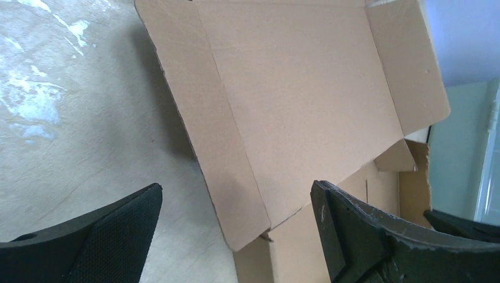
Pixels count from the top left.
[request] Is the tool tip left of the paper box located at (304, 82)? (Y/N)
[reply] Y.
